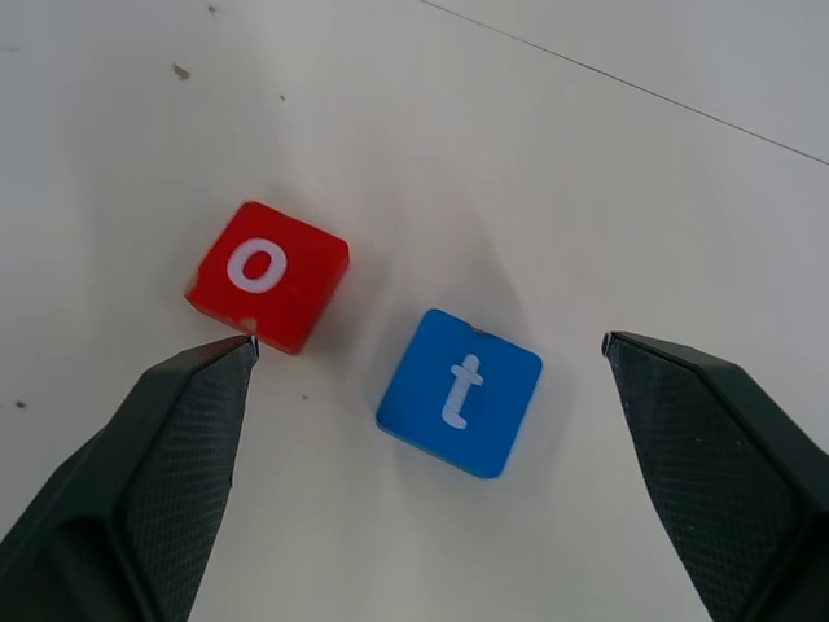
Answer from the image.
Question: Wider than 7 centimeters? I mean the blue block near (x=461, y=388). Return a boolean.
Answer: false

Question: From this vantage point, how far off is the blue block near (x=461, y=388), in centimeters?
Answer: The camera is 12.3 centimeters from the blue block near (x=461, y=388).

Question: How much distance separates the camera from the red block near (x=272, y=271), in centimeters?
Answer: About 13.1 centimeters.

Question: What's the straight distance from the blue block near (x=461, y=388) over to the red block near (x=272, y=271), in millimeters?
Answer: Roughly 56 millimeters.

